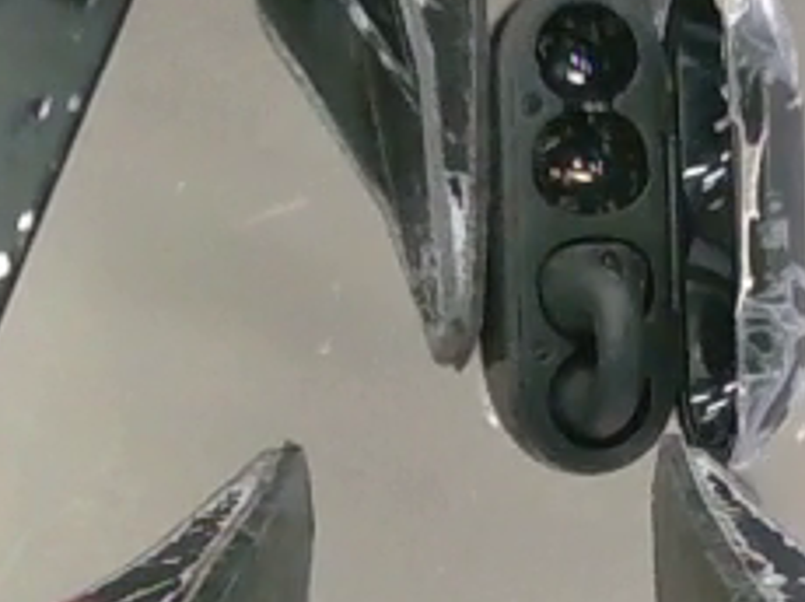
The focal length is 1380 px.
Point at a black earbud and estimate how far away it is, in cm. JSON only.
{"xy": [593, 278], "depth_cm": 18.3}
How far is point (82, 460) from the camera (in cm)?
43.7
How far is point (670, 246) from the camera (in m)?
0.188
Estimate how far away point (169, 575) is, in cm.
10.7
